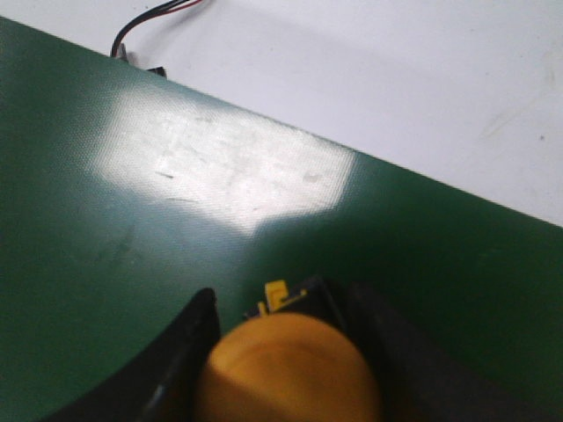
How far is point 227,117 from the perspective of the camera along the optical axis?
0.552ft

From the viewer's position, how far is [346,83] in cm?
24.2

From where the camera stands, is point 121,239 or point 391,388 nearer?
point 391,388

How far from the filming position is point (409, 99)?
0.783 ft

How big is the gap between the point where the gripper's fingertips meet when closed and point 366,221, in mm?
59

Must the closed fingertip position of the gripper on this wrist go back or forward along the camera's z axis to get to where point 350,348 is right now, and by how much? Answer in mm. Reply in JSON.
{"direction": "back", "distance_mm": 25}

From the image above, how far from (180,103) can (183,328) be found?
0.104m

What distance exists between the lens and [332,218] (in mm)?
162

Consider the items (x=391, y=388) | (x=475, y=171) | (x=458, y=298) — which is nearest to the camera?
(x=391, y=388)

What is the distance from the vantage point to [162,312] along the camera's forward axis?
16.1 cm

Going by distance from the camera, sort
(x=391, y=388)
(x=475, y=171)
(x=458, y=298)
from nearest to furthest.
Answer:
(x=391, y=388), (x=458, y=298), (x=475, y=171)

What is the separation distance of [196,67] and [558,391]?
0.224 meters

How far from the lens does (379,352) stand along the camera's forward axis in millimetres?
86

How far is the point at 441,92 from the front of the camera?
23.9 centimetres

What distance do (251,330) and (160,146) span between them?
3.90 inches

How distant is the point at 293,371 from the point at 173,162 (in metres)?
0.106

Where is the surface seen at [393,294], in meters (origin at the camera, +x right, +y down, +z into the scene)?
(0.042, 0.034, 0.158)

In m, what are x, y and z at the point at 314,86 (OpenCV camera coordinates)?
(0.020, -0.064, 0.242)

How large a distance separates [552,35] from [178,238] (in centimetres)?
22.9

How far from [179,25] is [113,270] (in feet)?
0.503

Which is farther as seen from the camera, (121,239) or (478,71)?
(478,71)

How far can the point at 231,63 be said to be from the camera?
24.6 centimetres

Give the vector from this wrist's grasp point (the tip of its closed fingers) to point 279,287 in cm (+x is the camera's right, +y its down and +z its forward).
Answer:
(-0.3, -0.1, 3.9)

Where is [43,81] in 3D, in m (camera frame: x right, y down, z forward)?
(-0.093, -0.047, 0.173)

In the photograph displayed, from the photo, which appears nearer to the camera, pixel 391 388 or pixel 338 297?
pixel 391 388

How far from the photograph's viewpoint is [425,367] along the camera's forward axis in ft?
0.244

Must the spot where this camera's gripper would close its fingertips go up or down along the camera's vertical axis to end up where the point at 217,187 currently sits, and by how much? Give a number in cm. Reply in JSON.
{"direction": "up", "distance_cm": 3.7}
